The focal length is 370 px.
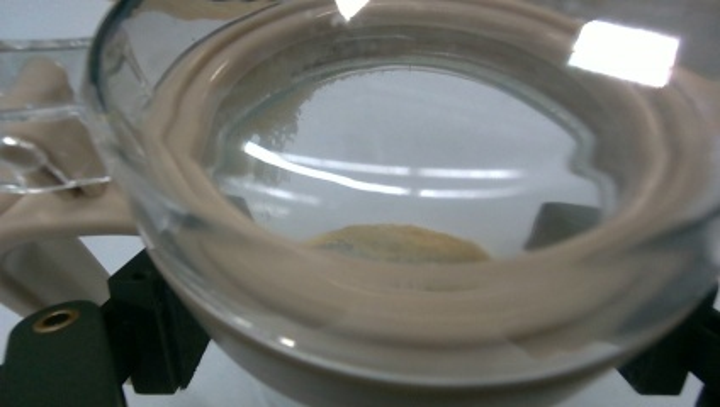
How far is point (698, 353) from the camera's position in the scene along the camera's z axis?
0.069m

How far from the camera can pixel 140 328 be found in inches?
2.67

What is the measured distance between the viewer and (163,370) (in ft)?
0.227

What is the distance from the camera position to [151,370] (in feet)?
0.228

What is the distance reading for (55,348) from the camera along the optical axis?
5.6 cm

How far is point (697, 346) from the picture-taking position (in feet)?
0.226

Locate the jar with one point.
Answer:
(408, 195)
